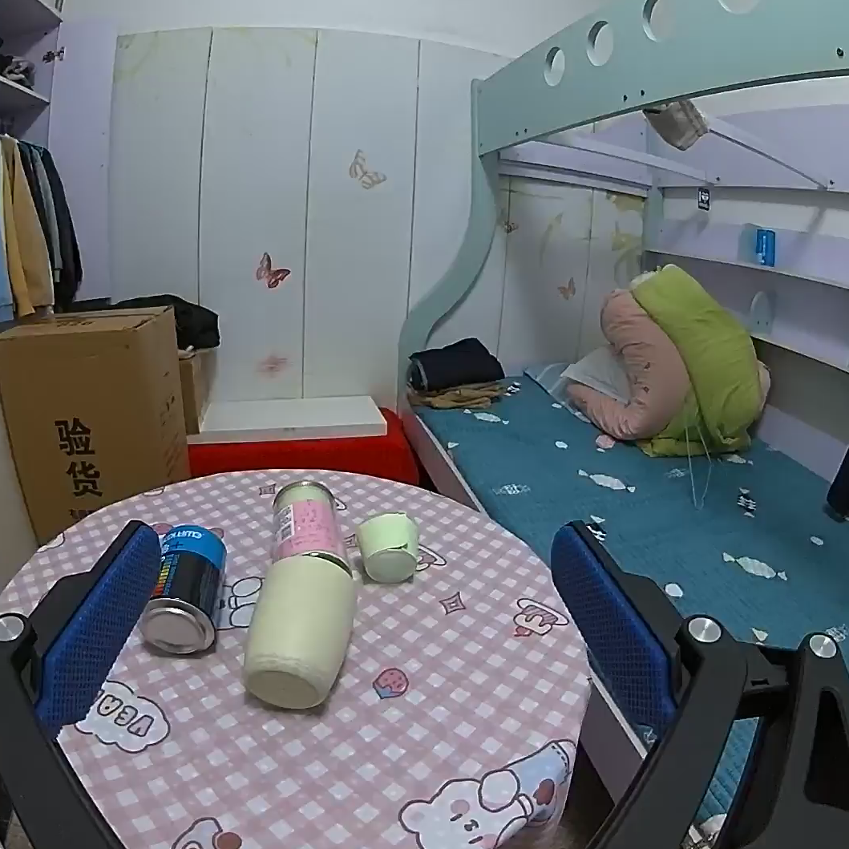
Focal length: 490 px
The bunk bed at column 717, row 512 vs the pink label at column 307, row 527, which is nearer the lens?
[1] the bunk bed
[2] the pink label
2

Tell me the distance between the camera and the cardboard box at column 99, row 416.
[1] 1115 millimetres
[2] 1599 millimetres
1

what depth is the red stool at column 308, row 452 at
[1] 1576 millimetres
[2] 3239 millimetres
1

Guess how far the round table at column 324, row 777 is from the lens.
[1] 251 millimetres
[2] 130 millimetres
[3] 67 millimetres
1

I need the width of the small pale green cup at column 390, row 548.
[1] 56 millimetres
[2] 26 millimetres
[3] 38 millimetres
1

